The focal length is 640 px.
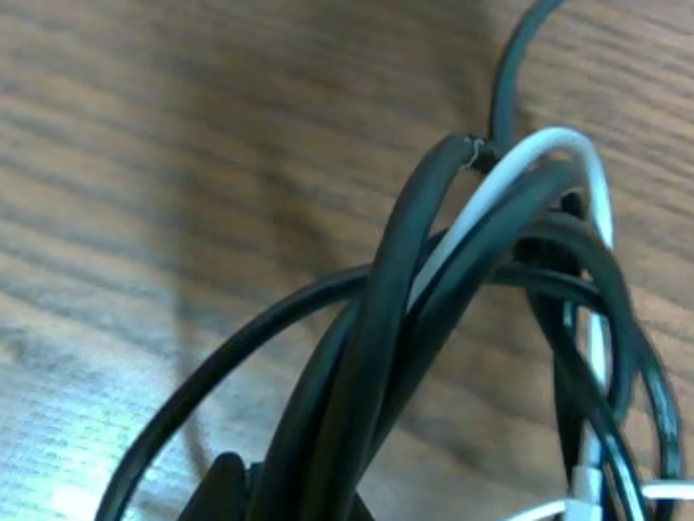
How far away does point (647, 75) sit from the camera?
0.19 metres

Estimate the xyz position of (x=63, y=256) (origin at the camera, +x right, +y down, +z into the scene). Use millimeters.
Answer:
(-77, -1, 166)

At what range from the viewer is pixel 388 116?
18.0 centimetres

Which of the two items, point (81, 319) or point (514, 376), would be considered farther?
point (514, 376)

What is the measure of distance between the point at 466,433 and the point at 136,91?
0.13 meters

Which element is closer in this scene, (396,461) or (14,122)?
(14,122)

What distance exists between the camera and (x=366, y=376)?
75 millimetres

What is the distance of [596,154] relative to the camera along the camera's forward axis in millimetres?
189

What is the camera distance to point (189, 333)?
6.80 inches

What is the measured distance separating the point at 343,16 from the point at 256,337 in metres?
0.09

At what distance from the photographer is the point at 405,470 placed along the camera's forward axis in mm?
185

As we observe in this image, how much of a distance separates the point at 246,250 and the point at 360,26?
2.73 inches

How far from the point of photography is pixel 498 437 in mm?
189

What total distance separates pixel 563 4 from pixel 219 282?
12.4cm

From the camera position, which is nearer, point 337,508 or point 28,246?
point 337,508

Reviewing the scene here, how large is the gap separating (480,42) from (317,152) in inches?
2.18

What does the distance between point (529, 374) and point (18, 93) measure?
0.16 m

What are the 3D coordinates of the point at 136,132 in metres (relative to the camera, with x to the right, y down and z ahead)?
(-0.057, -0.035, 0.168)

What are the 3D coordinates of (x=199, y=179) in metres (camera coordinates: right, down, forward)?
(-0.041, -0.022, 0.171)

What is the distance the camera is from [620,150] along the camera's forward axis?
0.19 metres

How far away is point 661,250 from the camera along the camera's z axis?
19.6 centimetres

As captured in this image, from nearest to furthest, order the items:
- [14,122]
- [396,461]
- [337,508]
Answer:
1. [337,508]
2. [14,122]
3. [396,461]

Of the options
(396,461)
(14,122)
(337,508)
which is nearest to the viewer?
(337,508)
